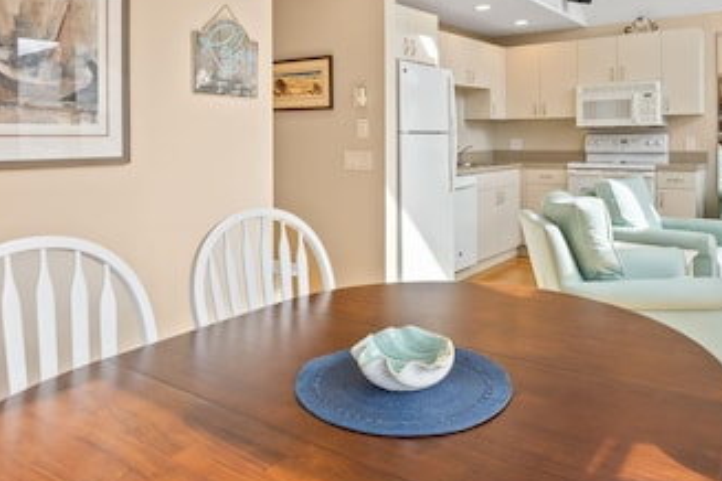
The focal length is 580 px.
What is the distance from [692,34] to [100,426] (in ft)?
17.6

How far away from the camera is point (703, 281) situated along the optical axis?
236cm

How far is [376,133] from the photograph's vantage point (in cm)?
355

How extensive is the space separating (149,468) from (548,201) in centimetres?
219

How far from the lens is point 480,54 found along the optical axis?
5230 millimetres

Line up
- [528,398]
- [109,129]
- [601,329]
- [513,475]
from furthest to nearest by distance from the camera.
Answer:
1. [109,129]
2. [601,329]
3. [528,398]
4. [513,475]

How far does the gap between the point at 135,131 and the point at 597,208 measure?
1926mm

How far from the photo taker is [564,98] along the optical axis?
542 cm

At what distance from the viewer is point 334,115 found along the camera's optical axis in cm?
373

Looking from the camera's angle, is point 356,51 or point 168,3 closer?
point 168,3

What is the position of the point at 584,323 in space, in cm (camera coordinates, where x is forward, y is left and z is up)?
(141, -54, -19)

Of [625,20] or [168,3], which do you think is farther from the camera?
[625,20]

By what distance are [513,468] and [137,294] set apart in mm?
912

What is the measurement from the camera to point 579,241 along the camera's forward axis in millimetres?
2467

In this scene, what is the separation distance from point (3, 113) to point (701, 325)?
255cm

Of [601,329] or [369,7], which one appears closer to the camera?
[601,329]

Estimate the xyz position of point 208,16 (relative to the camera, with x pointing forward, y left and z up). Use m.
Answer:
(2.23, 0.60, 0.90)

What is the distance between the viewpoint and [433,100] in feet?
12.8

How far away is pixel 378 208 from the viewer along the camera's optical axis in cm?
360

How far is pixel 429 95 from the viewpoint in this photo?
384 cm

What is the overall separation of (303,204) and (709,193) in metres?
3.62

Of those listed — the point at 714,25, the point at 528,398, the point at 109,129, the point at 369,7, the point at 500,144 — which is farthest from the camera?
the point at 500,144

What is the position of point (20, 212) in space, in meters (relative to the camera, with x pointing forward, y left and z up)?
(1.82, 1.03, 0.10)
